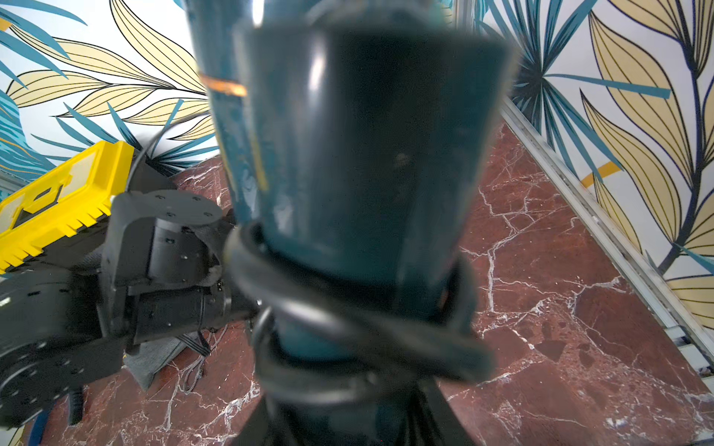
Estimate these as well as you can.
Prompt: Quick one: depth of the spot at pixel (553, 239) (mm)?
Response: 361mm from the camera.

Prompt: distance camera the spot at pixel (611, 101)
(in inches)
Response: Close to 12.8in.

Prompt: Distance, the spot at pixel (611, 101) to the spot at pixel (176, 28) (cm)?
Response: Straight line: 74.4cm.

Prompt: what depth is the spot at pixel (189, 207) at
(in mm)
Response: It's 212mm away.

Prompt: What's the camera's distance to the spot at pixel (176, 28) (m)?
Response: Estimated at 0.503m.

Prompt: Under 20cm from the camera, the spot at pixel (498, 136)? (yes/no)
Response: No

